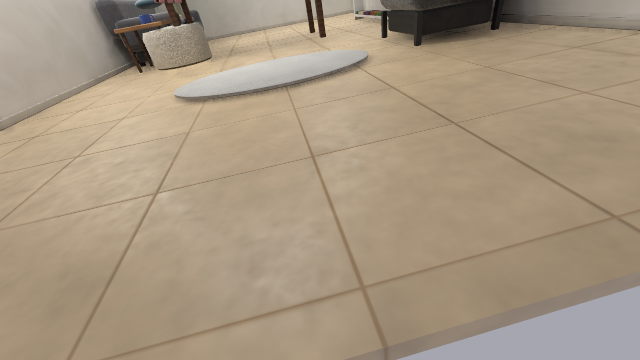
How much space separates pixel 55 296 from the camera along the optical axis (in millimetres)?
564

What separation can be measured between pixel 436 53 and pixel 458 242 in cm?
164.7

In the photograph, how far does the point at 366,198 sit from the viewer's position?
670mm

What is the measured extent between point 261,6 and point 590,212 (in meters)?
6.503

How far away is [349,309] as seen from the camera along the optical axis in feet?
1.458

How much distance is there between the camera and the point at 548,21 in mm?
1946

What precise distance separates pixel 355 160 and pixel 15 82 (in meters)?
2.776

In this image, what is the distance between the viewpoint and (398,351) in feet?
1.330

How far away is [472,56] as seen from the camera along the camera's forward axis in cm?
158.3

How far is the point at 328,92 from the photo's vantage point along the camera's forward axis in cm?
143.6

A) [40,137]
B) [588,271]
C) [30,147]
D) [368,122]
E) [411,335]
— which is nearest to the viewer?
[411,335]

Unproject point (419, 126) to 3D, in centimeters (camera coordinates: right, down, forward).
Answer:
(34.7, -18.6, 94.8)

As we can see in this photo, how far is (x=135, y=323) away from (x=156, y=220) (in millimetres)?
307

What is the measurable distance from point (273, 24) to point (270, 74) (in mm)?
4812

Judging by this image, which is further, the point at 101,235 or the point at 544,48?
the point at 544,48

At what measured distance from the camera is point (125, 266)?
0.604m

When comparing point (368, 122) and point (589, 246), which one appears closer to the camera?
point (589, 246)

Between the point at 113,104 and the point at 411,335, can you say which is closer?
the point at 411,335

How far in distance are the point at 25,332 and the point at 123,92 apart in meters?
2.400

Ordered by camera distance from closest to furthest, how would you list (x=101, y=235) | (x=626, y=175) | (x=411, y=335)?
1. (x=411, y=335)
2. (x=626, y=175)
3. (x=101, y=235)

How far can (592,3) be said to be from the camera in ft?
5.498

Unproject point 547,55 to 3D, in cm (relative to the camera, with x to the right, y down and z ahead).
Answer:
(115.7, -63.3, 138.3)

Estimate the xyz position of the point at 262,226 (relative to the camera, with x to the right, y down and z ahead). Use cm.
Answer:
(-13.6, 11.0, 64.4)
